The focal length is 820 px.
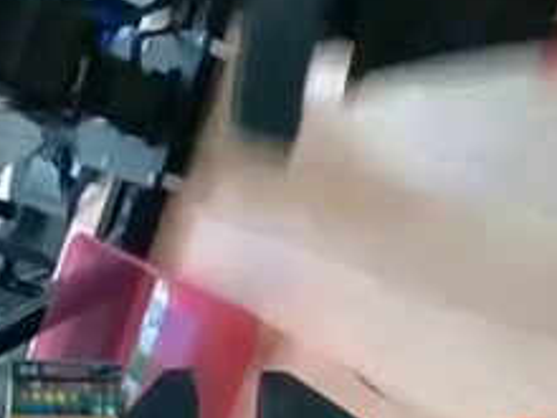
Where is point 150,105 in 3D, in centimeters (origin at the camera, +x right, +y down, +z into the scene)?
(-10.0, -8.0, 63.3)

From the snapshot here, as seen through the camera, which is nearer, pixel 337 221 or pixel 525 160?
pixel 525 160

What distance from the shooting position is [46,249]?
3.167 m

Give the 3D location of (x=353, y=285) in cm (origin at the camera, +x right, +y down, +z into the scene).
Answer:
(3.7, 4.0, 43.4)

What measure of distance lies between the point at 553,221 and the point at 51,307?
1.240 ft

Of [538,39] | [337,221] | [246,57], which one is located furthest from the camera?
[337,221]

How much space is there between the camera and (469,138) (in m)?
0.402

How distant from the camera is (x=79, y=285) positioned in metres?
0.599

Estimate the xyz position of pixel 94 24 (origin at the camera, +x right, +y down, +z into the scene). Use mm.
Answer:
(-137, -137, 606)

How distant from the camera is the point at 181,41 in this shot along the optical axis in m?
0.648

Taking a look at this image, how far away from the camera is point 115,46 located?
66.0 cm

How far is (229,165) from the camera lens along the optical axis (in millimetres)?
582

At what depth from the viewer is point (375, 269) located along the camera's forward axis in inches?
16.75

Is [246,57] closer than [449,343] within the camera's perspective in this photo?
Yes

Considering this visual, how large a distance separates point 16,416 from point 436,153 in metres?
0.303

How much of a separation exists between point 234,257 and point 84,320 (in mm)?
143

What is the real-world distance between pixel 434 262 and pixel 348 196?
0.267ft

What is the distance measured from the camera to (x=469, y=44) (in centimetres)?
28.5

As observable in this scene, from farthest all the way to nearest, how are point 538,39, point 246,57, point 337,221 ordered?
point 337,221
point 538,39
point 246,57

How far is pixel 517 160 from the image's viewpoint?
1.234ft

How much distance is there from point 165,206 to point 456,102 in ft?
0.942

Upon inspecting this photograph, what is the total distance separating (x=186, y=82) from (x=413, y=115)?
0.794 ft
